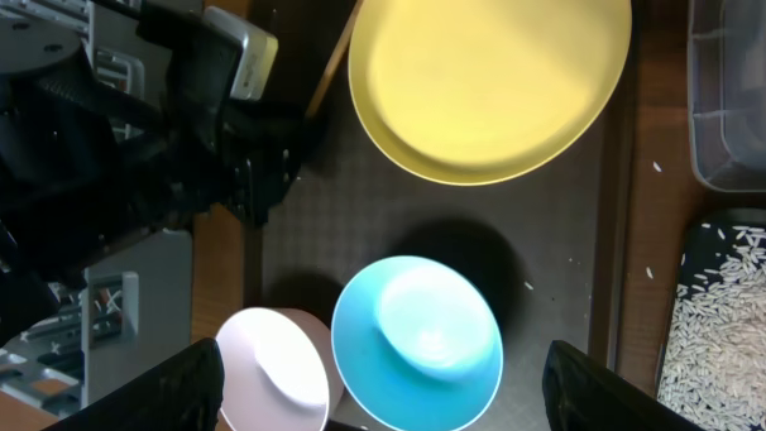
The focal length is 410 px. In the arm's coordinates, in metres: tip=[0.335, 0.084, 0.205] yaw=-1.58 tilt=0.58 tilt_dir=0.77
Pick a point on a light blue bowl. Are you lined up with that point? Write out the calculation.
Light blue bowl: pixel (416, 341)
Spot straight below the gripper: (506, 269)
Offset right in the image ≈ -0.066 m
Offset up in the image ≈ -0.060 m
Image right, in the arm's axes = (cos(yaw), sin(yaw)) = (cos(-1.58), sin(-1.58)) = (-0.009, -1.000)
Image up, in the arm's axes = (-sin(yaw), cos(yaw)) = (1.000, -0.009)
Move = offset right × image right + offset up × image up = -0.066 × (-0.009, -1.000) + (-0.060) × (1.000, -0.009) = (-0.059, 0.067) m
Goal = tip + move = (0.335, 0.084) + (-0.059, 0.067) = (0.276, 0.151) m
Distance to move = √((-0.059)² + 0.067²) = 0.089 m
Lined up (within 0.02 m)? 0.089 ≥ 0.02, so no
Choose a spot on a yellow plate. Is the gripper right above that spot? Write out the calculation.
Yellow plate: pixel (484, 75)
Spot straight below the gripper: (506, 269)
Offset right in the image ≈ -0.015 m
Offset up in the image ≈ 0.136 m
Image right, in the arm's axes = (cos(yaw), sin(yaw)) = (cos(-1.58), sin(-1.58)) = (-0.009, -1.000)
Image up, in the arm's axes = (-sin(yaw), cos(yaw)) = (1.000, -0.009)
Move = offset right × image right + offset up × image up = -0.015 × (-0.009, -1.000) + 0.136 × (1.000, -0.009) = (0.136, 0.014) m
Goal = tip + move = (0.335, 0.084) + (0.136, 0.014) = (0.471, 0.098) m
Distance to move = √(0.136² + 0.014²) = 0.137 m
Lined up (within 0.02 m)? 0.137 ≥ 0.02, so no
